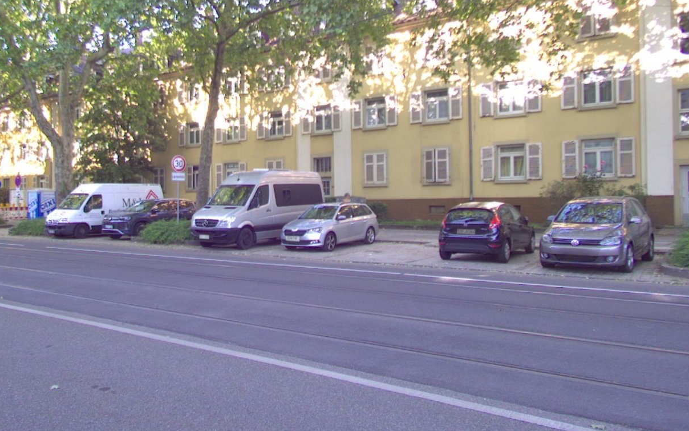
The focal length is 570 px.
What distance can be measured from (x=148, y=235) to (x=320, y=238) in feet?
23.8

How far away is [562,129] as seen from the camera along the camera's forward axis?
86.0 ft

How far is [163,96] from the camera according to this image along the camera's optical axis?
38878mm

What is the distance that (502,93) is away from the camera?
27.6 meters

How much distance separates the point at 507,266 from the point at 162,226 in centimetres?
1240

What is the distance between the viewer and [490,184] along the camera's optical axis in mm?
27780

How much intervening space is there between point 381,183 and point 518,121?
23.9 ft

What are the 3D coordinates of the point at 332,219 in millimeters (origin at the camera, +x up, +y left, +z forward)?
(-108, 426, 18108)

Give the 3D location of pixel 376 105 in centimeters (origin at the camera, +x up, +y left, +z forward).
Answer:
(572, -167, 3086)

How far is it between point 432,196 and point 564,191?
669cm

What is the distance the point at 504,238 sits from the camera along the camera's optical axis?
572 inches

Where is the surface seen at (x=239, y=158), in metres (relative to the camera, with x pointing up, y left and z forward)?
(3.52, 6.71, 35.46)

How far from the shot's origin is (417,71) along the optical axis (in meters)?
29.4

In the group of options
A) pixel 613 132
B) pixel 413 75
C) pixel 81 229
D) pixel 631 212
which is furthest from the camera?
pixel 413 75

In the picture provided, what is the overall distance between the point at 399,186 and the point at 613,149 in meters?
9.55

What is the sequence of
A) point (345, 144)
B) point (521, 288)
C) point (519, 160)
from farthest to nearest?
point (345, 144)
point (519, 160)
point (521, 288)

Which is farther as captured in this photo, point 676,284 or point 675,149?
point 675,149

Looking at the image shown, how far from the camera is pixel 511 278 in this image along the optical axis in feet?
37.3

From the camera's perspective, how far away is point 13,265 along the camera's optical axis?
40.5ft

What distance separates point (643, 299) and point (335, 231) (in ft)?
34.0

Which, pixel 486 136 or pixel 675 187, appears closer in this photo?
pixel 675 187

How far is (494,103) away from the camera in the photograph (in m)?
27.6

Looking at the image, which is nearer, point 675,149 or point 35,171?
point 675,149
